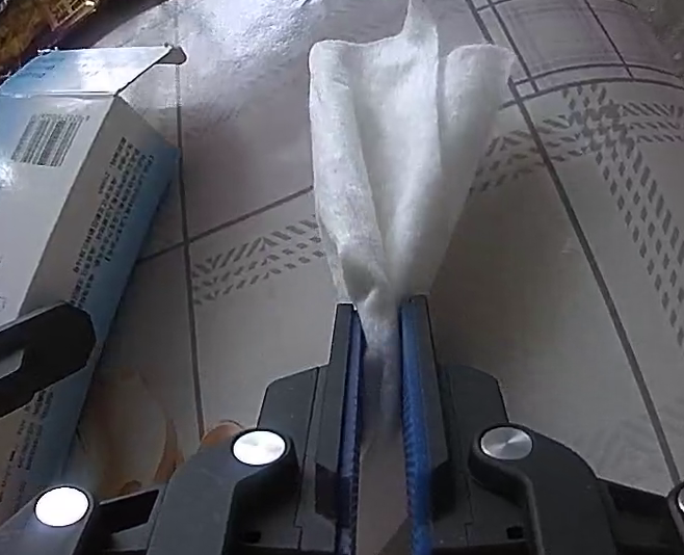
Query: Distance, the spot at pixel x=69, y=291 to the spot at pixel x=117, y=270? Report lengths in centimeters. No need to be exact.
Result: 2 cm.
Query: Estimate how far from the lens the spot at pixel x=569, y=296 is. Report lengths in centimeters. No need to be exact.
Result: 13 cm.
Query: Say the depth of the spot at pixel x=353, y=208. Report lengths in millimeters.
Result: 125 mm.
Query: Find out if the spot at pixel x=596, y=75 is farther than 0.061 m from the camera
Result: Yes.
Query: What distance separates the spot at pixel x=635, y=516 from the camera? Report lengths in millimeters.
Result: 71 mm.
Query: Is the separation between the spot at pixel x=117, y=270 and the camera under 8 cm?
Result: No.
